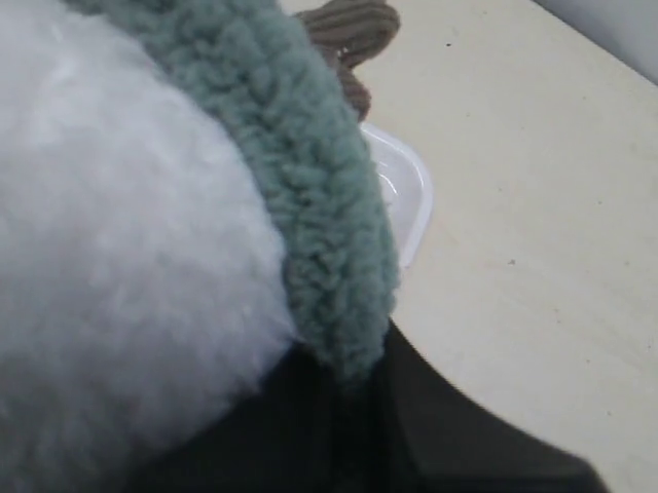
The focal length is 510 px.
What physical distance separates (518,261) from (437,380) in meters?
0.22

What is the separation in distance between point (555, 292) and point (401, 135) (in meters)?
0.12

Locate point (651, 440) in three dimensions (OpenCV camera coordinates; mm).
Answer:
(178, 118, 280)

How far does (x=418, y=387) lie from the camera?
0.08 m

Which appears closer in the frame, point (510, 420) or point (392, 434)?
point (392, 434)

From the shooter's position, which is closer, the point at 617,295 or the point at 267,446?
the point at 267,446

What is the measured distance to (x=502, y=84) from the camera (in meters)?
0.31

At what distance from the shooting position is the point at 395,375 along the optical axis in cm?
8.3

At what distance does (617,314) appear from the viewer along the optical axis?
0.959 feet

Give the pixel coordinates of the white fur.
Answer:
(124, 267)

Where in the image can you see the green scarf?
[320,196]

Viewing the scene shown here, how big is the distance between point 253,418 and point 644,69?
1.211 ft

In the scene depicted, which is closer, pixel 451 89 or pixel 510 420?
pixel 510 420

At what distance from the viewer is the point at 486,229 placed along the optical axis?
284mm

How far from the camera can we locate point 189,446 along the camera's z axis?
0.206 ft

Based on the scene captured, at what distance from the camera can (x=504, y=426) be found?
6.6cm

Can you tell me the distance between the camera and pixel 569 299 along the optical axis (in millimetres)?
287

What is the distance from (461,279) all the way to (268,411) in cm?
21.6

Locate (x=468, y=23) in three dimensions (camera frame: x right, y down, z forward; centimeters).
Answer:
(8.6, -12.5, 31.2)
